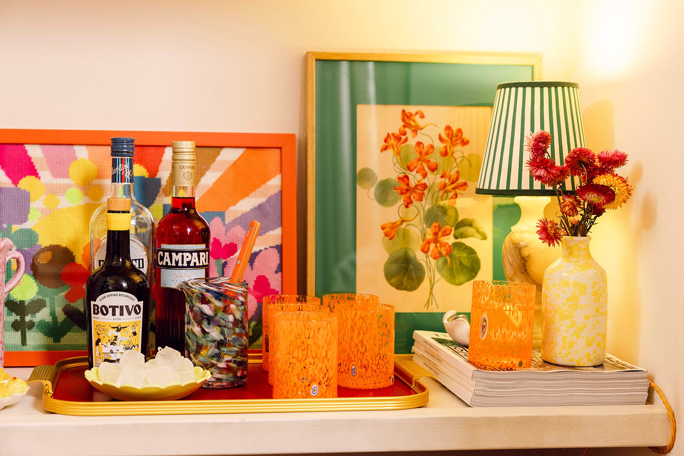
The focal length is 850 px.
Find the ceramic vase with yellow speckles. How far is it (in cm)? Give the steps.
Location: (574, 307)
Endpoints: (573, 365), (576, 238)
Span in the image = sqrt((576 - 573)^2 + (365 - 238)^2) = 127 px
True span ≈ 17.4 cm
Distance from the camera = focal length * true span / span in the image = 850 * 17.4 / 127 = 116.5 cm
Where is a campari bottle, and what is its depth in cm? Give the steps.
Location: (179, 248)
Endpoints: (171, 346), (187, 141)
Span in the image = sqrt((187 - 171)^2 + (346 - 141)^2) = 206 px
True span ≈ 29.8 cm
Distance from the camera = focal length * true span / span in the image = 850 * 29.8 / 206 = 123.0 cm
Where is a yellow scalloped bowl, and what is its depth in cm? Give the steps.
Location: (148, 389)
Endpoints: (88, 382), (210, 376)
Span in the image = sqrt((210 - 88)^2 + (382 - 376)^2) = 122 px
True span ≈ 15.8 cm
Distance from the camera = focal length * true span / span in the image = 850 * 15.8 / 122 = 110.1 cm
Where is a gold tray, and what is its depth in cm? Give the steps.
Location: (217, 405)
Endpoints: (44, 393), (427, 393)
Span in the image = 427 - 44 = 383 px
True span ≈ 50.2 cm
Distance from the camera = focal length * true span / span in the image = 850 * 50.2 / 383 = 111.4 cm
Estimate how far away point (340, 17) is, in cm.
140.0
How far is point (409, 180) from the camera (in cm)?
139.3
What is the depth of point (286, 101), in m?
1.392
